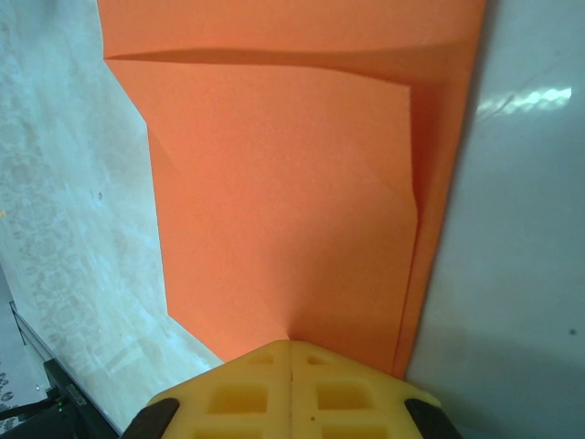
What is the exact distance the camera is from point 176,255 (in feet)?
0.39

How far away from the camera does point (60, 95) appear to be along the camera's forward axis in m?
0.15

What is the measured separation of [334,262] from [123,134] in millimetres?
94

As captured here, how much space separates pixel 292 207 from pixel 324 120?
1.9cm

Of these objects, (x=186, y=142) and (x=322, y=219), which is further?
(x=186, y=142)

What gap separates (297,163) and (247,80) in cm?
1.9

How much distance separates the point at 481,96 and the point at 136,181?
0.11 metres

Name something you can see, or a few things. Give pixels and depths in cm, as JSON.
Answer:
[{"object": "paper", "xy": [284, 202], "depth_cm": 7.4}]

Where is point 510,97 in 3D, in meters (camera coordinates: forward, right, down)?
(0.047, 0.029, -0.017)

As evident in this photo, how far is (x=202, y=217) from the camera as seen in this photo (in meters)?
0.10

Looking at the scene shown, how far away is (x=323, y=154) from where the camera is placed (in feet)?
0.21

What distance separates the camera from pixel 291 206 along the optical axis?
7.3 centimetres

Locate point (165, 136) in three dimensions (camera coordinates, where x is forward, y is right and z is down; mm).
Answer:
(96, -34, -23)

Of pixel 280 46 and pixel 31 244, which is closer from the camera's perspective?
pixel 280 46

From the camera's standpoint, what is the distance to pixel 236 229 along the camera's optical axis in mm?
89

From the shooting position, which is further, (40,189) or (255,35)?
(40,189)

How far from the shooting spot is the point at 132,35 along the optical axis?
97 mm

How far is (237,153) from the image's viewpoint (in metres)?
0.08
